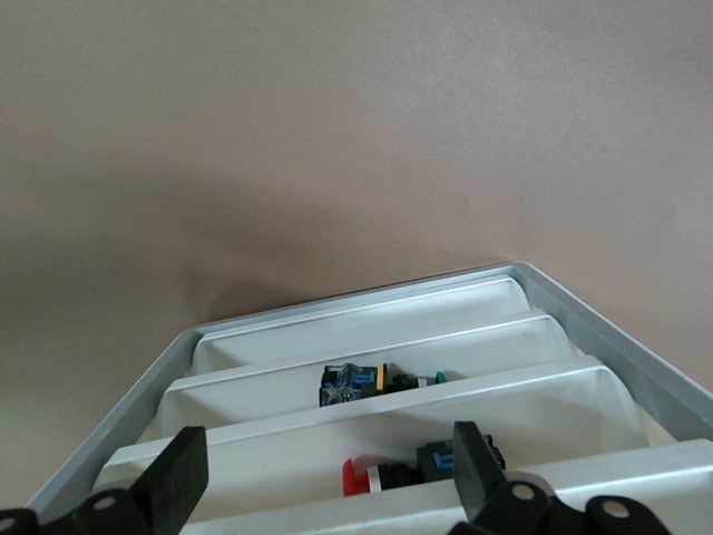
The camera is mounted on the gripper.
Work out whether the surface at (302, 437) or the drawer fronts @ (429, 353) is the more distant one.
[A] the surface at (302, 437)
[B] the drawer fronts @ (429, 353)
B
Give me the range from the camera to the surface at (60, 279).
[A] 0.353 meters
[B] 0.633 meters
A
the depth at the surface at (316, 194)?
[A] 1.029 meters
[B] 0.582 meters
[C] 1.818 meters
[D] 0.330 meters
D
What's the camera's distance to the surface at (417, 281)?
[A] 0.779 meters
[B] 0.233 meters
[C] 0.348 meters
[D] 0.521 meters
C
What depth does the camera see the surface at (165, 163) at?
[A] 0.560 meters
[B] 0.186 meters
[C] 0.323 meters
C
